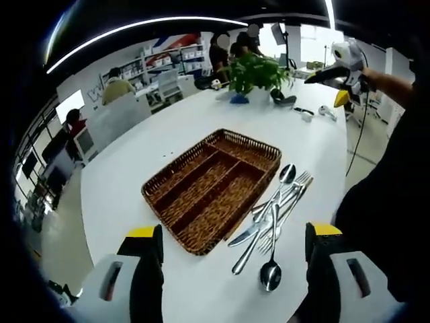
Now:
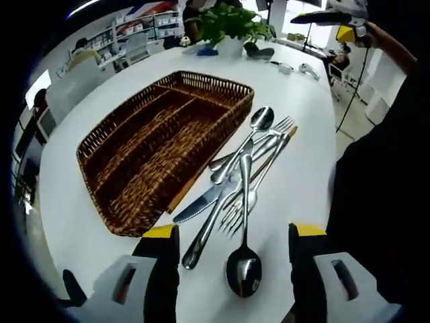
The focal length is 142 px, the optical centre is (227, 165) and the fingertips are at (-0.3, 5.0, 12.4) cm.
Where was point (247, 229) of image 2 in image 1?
[274, 250]
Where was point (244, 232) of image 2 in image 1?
[272, 252]
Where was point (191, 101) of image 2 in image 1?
[237, 163]
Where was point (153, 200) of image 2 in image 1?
[218, 233]
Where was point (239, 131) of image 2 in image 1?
[271, 184]
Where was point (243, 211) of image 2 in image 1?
[272, 239]
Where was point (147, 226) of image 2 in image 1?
[210, 248]
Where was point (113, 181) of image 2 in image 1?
[184, 219]
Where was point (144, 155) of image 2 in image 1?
[205, 201]
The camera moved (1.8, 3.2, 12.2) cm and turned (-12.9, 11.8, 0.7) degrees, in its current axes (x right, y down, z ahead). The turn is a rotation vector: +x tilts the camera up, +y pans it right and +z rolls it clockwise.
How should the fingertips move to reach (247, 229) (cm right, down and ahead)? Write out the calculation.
Match in image 1: (274, 250)
Lens distortion: too large to triangulate
Depth by eye: about 17.3 cm
Right of the camera: about 2.7 cm
Down from the camera: about 8.3 cm
From the fingertips = (right, down, depth) - fingertips = (2.7, 8.3, 17.3) - (-0.3, 5.0, 12.4) = (3.0, 3.3, 4.9) cm
If I closed now, would that point be between the fingertips? no
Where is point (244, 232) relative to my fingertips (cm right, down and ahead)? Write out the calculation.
Match in image 1: (272, 252)
Lens distortion: too large to triangulate
Depth by eye: about 17.0 cm
Right of the camera: about 2.1 cm
Down from the camera: about 8.7 cm
From the fingertips = (right, down, depth) - fingertips = (2.1, 8.7, 17.0) - (-0.3, 5.0, 12.4) = (2.4, 3.7, 4.6) cm
If I closed now, would that point be between the fingertips? no
